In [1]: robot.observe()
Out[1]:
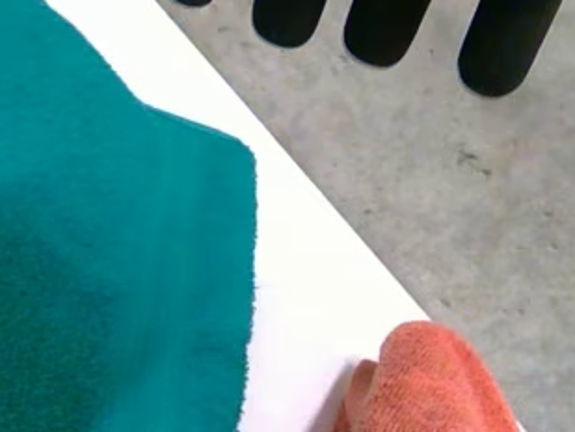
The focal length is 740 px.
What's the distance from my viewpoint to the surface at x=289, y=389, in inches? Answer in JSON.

{"estimate_in": 14.3}

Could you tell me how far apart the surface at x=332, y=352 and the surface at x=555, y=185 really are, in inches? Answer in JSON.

{"estimate_in": 9.3}

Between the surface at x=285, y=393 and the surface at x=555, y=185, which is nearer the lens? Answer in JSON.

{"estimate": "surface at x=285, y=393"}

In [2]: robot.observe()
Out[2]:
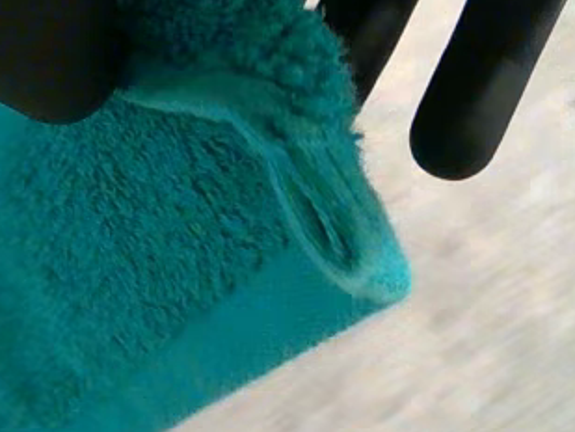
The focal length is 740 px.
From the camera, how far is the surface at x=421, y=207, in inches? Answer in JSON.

{"estimate_in": 19.6}

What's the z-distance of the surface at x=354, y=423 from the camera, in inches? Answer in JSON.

{"estimate_in": 19.2}

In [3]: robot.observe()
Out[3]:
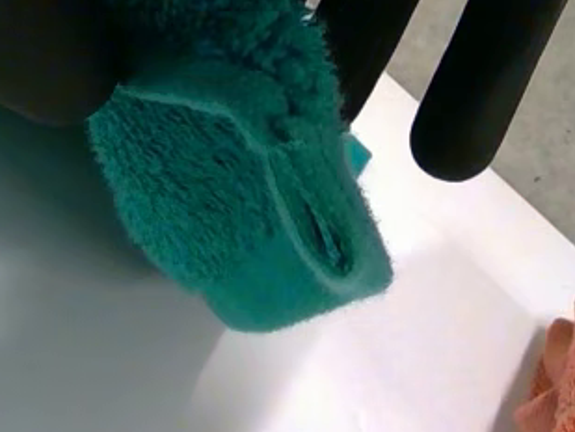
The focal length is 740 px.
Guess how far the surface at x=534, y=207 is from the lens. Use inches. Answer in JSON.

{"estimate_in": 23.5}

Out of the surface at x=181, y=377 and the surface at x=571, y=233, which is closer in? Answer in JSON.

{"estimate": "surface at x=181, y=377"}

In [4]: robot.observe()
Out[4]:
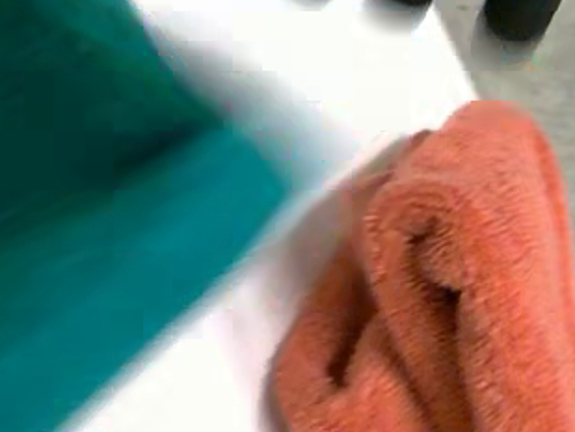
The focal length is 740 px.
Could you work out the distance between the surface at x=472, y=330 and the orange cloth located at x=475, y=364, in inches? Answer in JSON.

{"estimate_in": 0.3}

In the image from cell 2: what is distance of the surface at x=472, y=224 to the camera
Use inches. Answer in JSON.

{"estimate_in": 19.8}

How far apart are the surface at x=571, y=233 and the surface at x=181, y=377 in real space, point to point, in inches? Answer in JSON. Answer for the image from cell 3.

{"estimate_in": 17.4}

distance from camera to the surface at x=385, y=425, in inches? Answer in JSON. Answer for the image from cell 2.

{"estimate_in": 19.4}

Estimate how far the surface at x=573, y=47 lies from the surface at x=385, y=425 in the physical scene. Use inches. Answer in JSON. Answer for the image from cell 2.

{"estimate_in": 11.3}

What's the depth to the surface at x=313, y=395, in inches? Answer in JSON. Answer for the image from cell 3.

{"estimate_in": 10.6}

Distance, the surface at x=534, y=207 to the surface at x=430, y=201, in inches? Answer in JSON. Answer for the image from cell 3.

{"estimate_in": 6.9}

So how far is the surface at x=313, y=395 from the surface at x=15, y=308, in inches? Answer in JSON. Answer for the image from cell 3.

{"estimate_in": 4.4}

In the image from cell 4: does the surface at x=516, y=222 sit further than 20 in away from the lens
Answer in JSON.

{"estimate": false}

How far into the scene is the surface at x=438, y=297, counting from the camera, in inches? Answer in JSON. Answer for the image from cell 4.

{"estimate_in": 7.7}

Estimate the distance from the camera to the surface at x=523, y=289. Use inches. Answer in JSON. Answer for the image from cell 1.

{"estimate_in": 22.9}

